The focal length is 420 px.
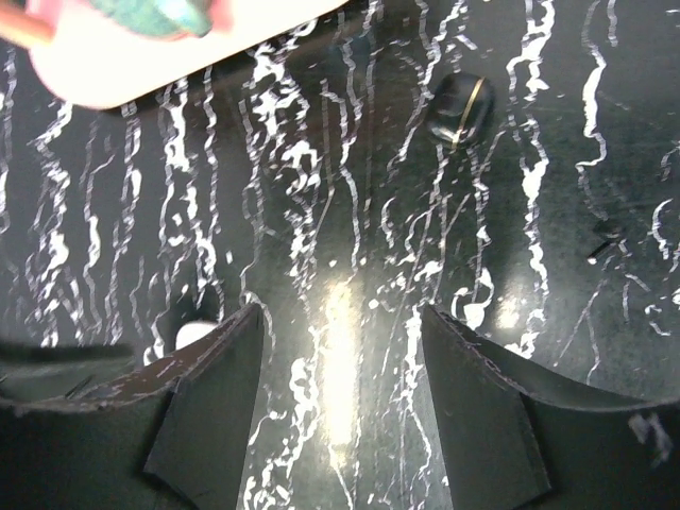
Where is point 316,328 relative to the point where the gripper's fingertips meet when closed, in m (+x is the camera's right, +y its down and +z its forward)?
(-0.023, 0.041, 0.213)

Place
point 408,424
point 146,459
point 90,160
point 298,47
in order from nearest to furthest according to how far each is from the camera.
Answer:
point 146,459 < point 408,424 < point 298,47 < point 90,160

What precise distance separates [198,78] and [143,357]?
0.282 metres

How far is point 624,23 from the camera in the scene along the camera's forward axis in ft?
0.933

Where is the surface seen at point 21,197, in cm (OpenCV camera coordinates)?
(-37.0, -7.2, 47.2)

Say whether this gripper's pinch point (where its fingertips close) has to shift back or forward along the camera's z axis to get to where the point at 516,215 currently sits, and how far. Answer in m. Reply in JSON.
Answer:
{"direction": "forward", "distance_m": 0.160}

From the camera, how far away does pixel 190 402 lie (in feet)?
0.270

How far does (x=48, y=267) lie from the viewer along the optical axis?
1.514 feet

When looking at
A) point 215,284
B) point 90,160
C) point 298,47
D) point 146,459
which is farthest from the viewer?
point 90,160

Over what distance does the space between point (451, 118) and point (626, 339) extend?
200 mm

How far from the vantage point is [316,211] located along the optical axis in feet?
1.179

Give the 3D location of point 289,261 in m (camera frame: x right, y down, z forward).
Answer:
(-0.048, 0.002, 0.368)

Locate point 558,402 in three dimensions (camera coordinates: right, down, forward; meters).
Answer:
(0.033, 0.022, 0.064)

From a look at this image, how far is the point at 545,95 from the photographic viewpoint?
301mm

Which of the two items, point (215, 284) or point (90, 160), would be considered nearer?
point (215, 284)

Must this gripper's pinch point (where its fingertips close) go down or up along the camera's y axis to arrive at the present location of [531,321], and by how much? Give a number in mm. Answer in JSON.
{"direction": "down", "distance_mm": 27}

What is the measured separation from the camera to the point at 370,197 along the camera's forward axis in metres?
0.344

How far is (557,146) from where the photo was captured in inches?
11.79

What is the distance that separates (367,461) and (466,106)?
295 mm

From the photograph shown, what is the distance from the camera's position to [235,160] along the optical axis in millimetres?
383

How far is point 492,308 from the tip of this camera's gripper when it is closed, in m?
0.203

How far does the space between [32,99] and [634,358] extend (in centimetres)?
63.2

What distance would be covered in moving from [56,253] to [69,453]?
49.7cm

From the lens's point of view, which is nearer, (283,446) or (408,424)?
(408,424)

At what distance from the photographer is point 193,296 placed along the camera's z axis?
1.316 ft

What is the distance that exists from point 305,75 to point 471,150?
0.157 metres

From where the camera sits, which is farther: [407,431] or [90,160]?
[90,160]
